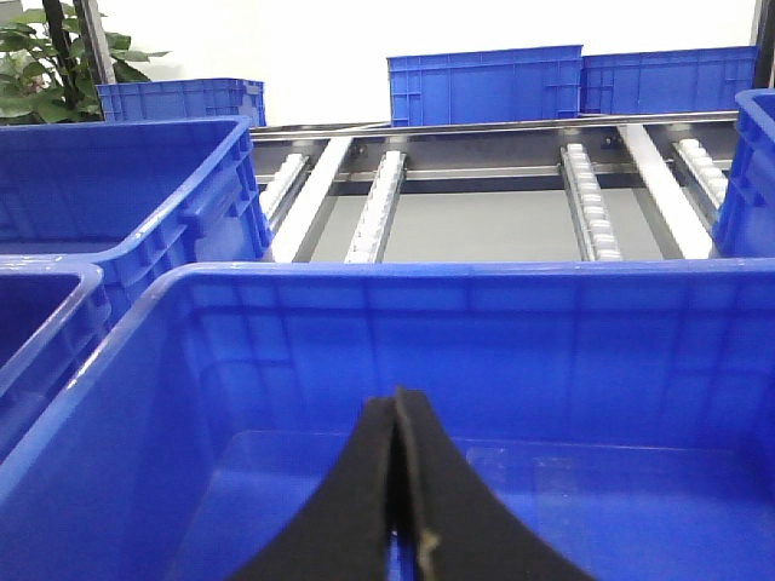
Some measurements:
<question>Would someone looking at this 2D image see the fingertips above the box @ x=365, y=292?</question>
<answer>No</answer>
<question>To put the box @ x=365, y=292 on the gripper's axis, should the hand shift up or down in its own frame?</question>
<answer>Down</answer>
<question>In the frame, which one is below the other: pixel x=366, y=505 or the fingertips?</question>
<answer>Pixel x=366, y=505</answer>
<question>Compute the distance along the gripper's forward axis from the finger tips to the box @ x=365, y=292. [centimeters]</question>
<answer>26.4 cm</answer>
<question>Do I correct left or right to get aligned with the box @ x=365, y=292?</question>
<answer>Left</answer>
